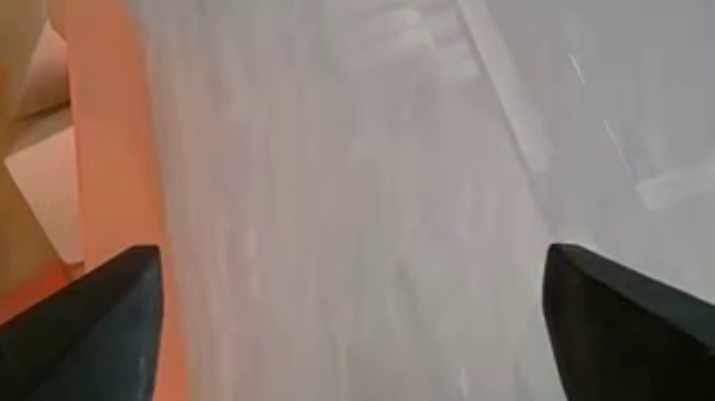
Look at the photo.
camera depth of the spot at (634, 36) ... 229 mm.
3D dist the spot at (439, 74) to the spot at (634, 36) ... 59 mm.
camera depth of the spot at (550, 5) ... 238 mm.
